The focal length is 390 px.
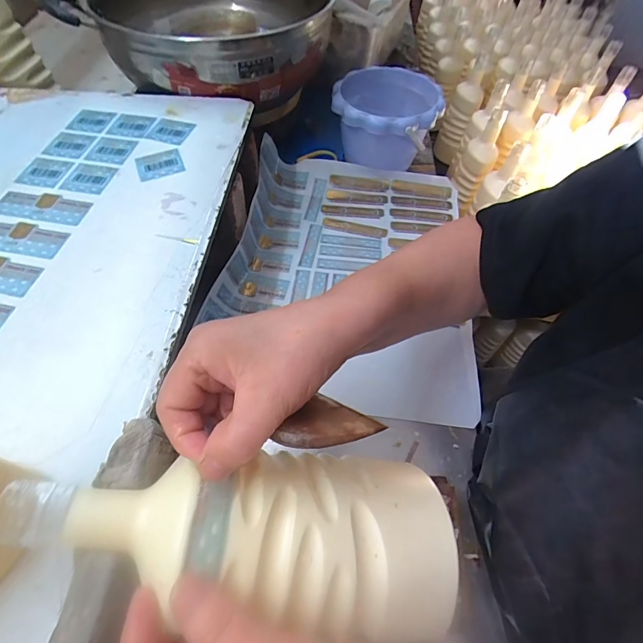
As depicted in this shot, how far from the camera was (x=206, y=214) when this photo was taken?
0.371 meters

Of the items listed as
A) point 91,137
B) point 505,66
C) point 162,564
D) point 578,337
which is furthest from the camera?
point 505,66

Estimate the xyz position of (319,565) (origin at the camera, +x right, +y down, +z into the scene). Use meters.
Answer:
(-0.001, 0.131, 0.207)

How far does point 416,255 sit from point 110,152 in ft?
1.169

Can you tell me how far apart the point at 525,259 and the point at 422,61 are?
3.852 ft

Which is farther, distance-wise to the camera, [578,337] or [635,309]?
[578,337]

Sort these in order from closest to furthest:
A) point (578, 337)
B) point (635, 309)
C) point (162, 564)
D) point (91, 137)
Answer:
1. point (162, 564)
2. point (635, 309)
3. point (578, 337)
4. point (91, 137)

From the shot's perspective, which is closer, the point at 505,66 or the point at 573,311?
the point at 573,311

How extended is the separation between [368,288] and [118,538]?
0.193 meters

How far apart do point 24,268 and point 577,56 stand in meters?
1.327

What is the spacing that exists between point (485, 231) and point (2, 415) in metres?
0.395

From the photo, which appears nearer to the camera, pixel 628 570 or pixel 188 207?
pixel 628 570

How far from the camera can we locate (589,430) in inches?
8.73

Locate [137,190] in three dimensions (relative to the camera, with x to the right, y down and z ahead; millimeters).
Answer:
(-186, -133, 391)

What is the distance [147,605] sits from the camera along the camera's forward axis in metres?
0.182

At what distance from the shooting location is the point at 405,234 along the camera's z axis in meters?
0.547

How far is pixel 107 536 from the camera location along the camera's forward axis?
0.659 feet

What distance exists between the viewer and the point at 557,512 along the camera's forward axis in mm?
238

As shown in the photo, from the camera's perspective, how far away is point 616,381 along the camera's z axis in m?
0.218

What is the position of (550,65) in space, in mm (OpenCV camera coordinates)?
(649, -724, 1094)

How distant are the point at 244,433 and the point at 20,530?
122 mm

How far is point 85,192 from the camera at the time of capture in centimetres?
38.8

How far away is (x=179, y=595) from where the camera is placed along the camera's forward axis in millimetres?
177
